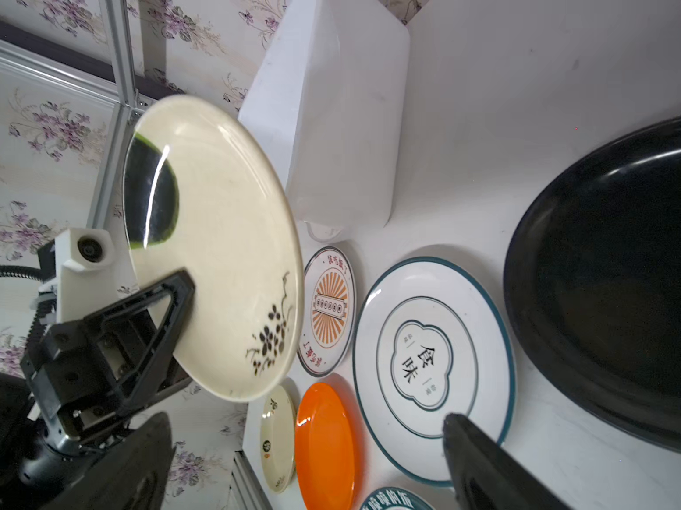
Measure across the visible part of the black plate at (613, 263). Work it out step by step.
Actual span ~ 14.4 cm
Edges: (611, 142), (611, 423)
Span in the image = 423 - 142 = 281 px
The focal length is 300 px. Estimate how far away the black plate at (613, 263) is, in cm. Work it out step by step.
Depth = focal length * actual span / span in the image = 300 * 14.4 / 281 = 15.4 cm
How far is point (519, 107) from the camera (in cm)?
24.1
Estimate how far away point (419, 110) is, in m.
0.348
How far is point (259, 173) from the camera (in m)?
0.120
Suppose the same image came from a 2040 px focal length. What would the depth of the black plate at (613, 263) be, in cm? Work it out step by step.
Depth = focal length * actual span / span in the image = 2040 * 14.4 / 281 = 104.5 cm
